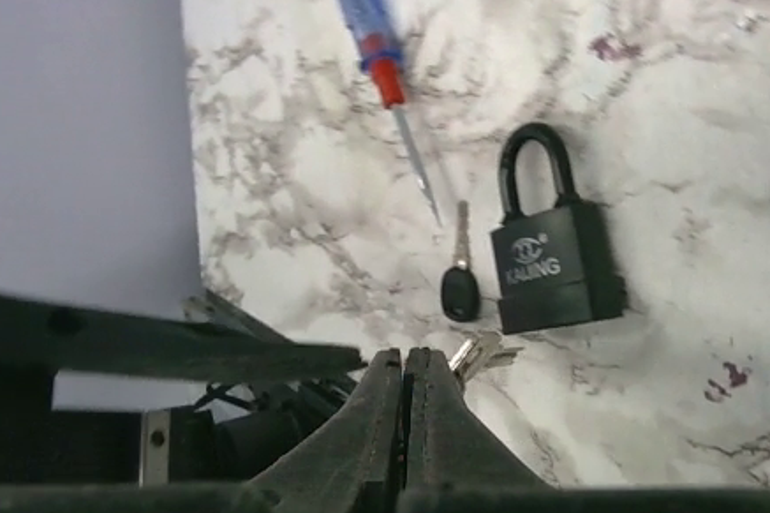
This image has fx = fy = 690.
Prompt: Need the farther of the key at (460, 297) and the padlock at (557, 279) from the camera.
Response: Of the key at (460, 297) and the padlock at (557, 279), the camera is farther from the key.

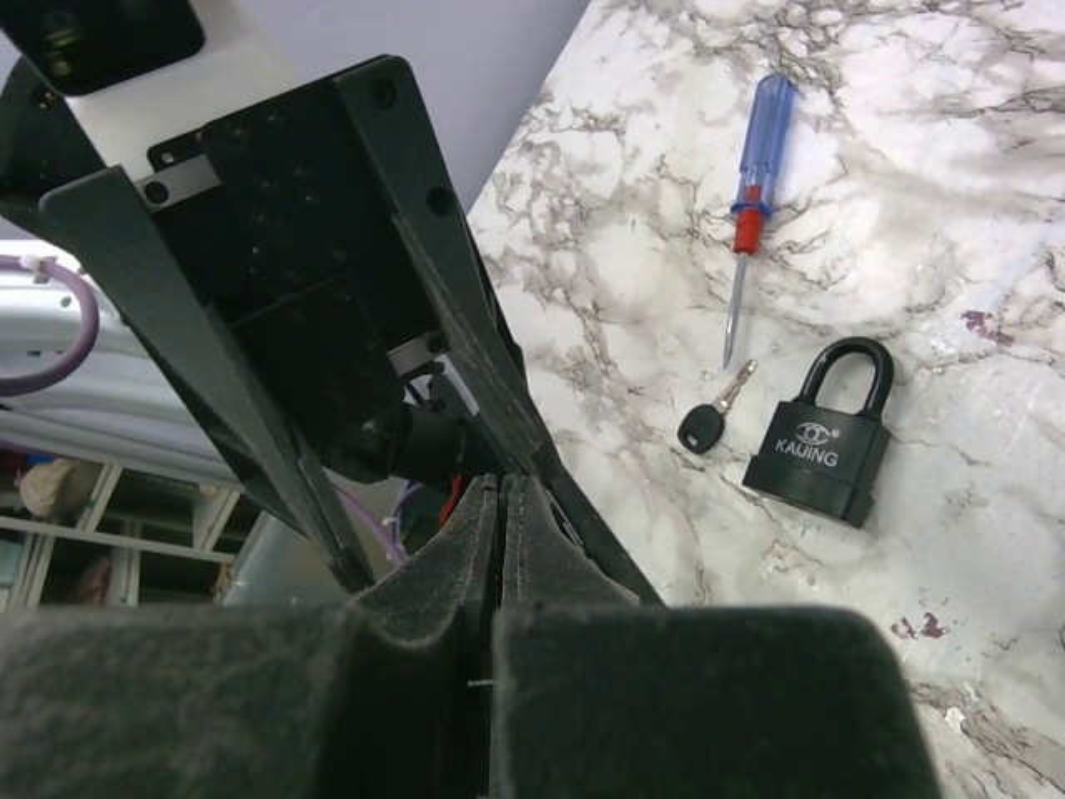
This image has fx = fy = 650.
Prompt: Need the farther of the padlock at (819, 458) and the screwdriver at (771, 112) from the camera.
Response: Of the padlock at (819, 458) and the screwdriver at (771, 112), the camera is farther from the screwdriver.

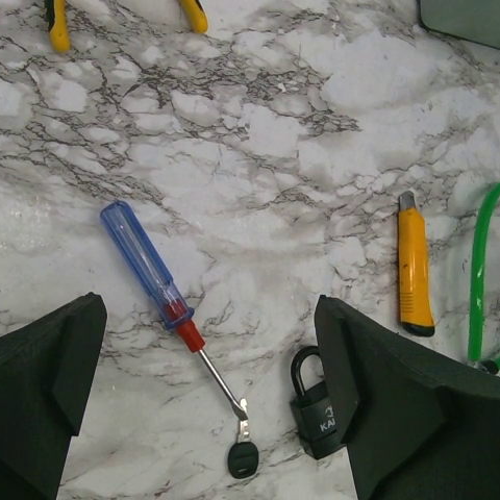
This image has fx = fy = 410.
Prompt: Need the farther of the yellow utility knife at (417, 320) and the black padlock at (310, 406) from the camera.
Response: Of the yellow utility knife at (417, 320) and the black padlock at (310, 406), the camera is farther from the yellow utility knife.

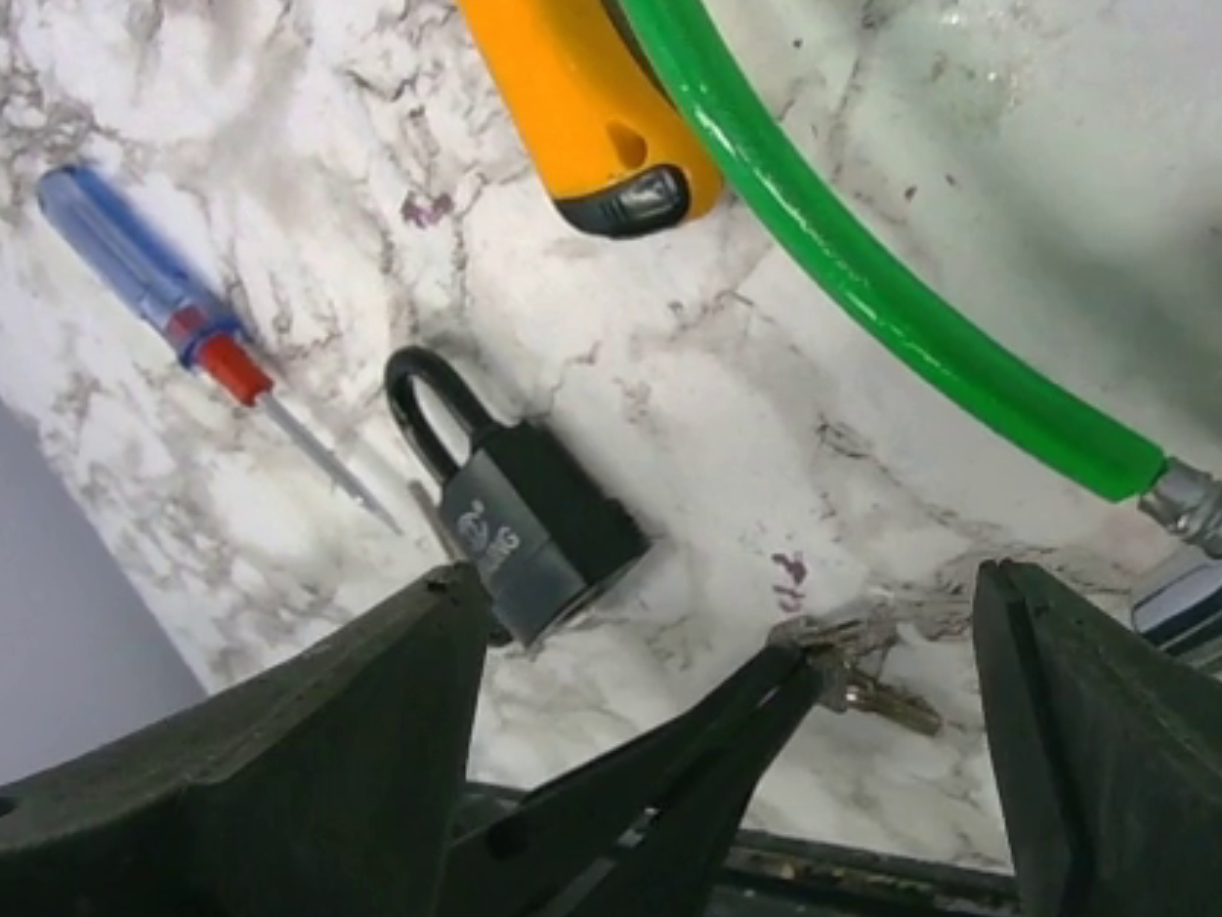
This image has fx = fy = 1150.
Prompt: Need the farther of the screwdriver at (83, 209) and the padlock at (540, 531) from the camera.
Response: Of the screwdriver at (83, 209) and the padlock at (540, 531), the camera is farther from the screwdriver.

